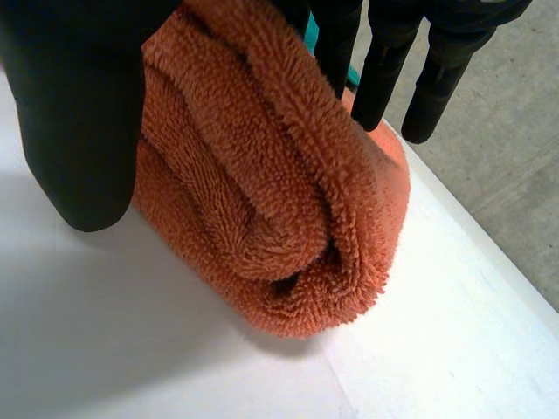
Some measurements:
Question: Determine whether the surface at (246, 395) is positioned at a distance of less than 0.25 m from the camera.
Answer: Yes.

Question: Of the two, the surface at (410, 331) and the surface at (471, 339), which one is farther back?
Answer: surface at (471, 339)

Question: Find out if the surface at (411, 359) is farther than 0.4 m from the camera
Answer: No.

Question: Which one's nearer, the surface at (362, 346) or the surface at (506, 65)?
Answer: surface at (362, 346)

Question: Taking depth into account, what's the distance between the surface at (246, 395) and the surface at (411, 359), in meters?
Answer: 0.098

